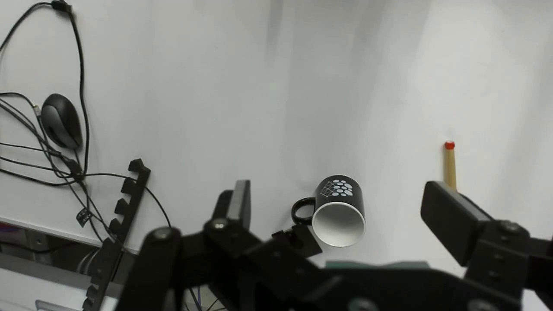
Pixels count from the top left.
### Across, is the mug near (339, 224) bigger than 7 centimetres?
yes

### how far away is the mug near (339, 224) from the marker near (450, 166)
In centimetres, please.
My estimate is 20.9 centimetres.

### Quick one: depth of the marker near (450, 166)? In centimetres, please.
Depth: 52.5 centimetres.

